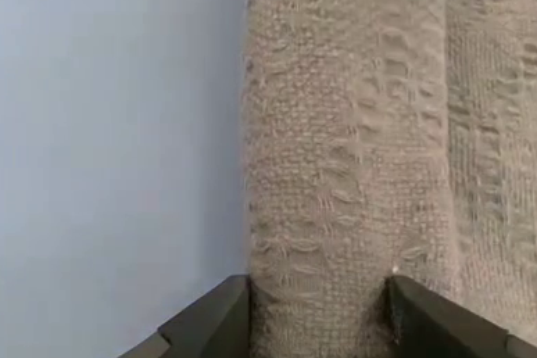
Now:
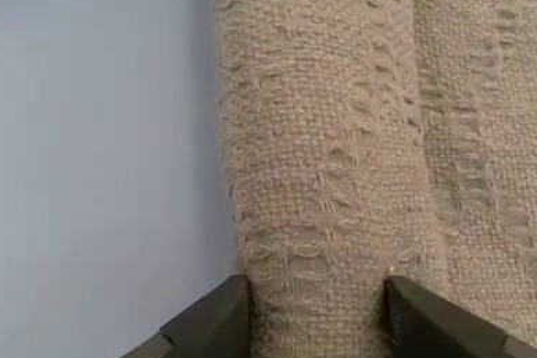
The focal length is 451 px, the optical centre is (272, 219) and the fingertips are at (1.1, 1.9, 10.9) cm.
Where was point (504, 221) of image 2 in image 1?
[513, 236]
